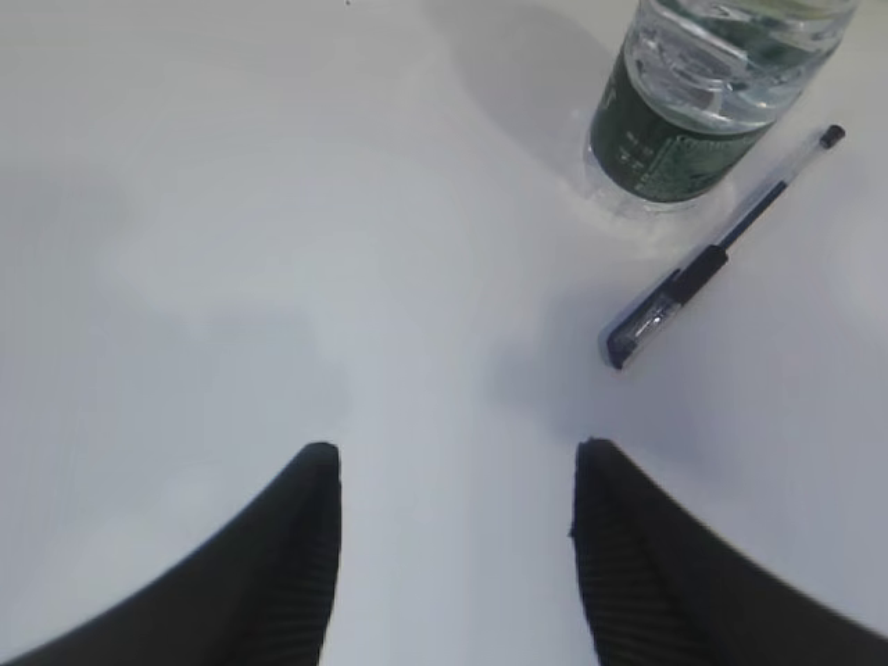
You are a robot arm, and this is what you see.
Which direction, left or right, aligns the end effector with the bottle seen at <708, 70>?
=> right
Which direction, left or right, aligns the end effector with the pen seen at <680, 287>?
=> right
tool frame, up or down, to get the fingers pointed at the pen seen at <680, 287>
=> down
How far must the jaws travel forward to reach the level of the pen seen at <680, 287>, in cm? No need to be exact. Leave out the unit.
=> 17
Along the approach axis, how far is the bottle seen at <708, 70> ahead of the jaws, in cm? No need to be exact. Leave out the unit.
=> 12
